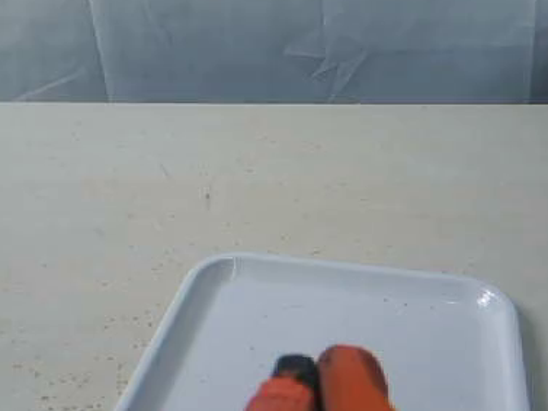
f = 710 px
What's the distance from my viewpoint to the spot at pixel (428, 180)?
It's 54.9 cm away.
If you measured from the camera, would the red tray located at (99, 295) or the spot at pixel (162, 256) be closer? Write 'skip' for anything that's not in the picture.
skip
Give me the range from the camera to the spot at pixel (377, 295).
About 42.9 cm from the camera.
